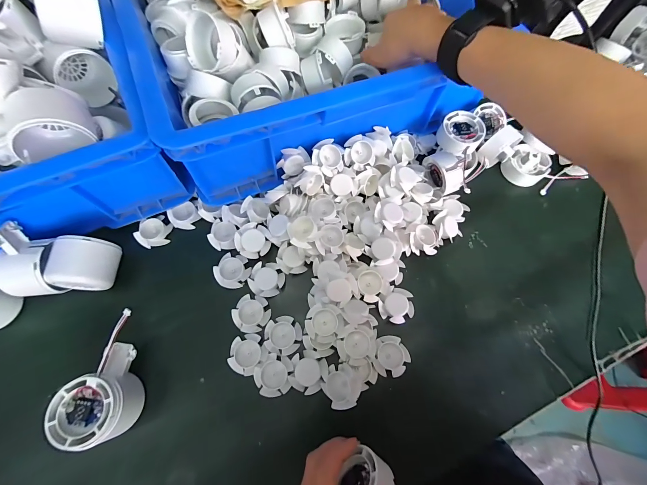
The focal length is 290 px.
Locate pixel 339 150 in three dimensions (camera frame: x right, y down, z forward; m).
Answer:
(0.018, -0.109, 0.340)

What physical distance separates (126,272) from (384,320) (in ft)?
1.01

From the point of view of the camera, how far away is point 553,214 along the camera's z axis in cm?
38.0

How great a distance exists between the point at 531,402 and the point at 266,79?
0.45 meters

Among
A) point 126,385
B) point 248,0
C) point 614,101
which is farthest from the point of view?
point 248,0

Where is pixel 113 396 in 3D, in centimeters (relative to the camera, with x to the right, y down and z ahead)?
(-18.3, 13.4, 25.0)

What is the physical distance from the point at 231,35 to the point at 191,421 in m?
0.40

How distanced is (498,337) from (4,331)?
0.55 m

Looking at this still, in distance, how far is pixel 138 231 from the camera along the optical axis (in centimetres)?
34.5

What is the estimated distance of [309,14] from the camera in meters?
0.37

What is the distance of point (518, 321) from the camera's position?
33.2 centimetres

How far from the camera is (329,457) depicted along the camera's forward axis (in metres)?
0.24

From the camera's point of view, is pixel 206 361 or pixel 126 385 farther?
pixel 206 361

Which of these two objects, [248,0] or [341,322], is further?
[248,0]

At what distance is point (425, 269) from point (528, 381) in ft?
0.52

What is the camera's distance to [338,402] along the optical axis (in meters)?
0.28

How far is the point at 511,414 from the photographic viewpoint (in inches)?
11.78

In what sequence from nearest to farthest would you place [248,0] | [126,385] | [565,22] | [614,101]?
1. [614,101]
2. [126,385]
3. [248,0]
4. [565,22]

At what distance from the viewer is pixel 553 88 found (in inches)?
8.05

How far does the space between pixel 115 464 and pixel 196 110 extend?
0.34 m

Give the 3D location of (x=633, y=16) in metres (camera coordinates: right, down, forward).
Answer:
(0.483, -0.352, 0.446)

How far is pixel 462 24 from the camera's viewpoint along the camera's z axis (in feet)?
0.82

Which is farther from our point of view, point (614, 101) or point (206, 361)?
point (206, 361)
